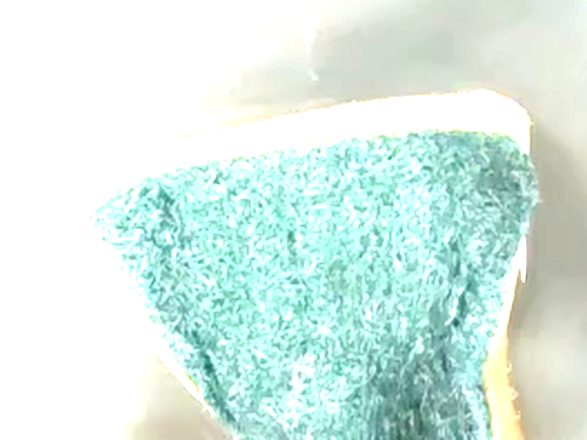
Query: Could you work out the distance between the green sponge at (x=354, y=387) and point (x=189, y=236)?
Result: Approx. 27 millimeters
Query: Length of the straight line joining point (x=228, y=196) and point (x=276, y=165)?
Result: Approx. 7 millimeters
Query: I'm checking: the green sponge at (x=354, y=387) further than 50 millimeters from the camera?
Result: Yes
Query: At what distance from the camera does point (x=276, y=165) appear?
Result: Approx. 85 millimeters
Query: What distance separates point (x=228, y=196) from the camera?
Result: Approx. 87 millimeters
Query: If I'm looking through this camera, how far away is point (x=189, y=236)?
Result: Approx. 89 millimeters
